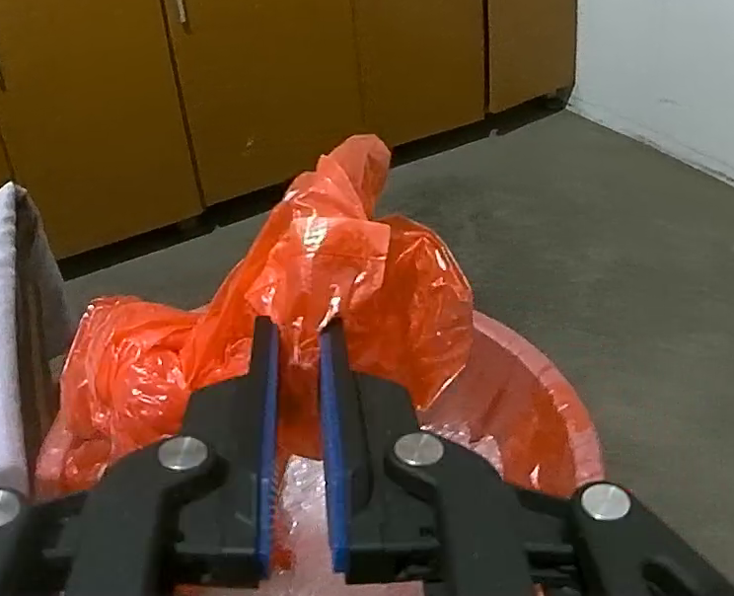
The estimated distance from the spot at (2, 257) to the orange plastic bag @ (340, 283) is 0.391 metres.
The estimated distance from the spot at (78, 541) to the spot at (184, 292) is 1.175 metres.
The estimated distance from the spot at (730, 10) to the spot at (166, 291) is 1.435 metres.
The estimated distance from the spot at (543, 431) to the spot at (3, 145) is 1.109 metres.
The distance from the camera to the spot at (166, 291) is 1.192 metres.
Comparing the orange plastic bag @ (340, 283) and the spot at (2, 257), the smaller distance from the camera belongs to the orange plastic bag @ (340, 283).
Seen from the camera, the spot at (3, 145) lies at a depth of 0.996 metres.
The range from the camera to the spot at (730, 10) is 1.127 metres.
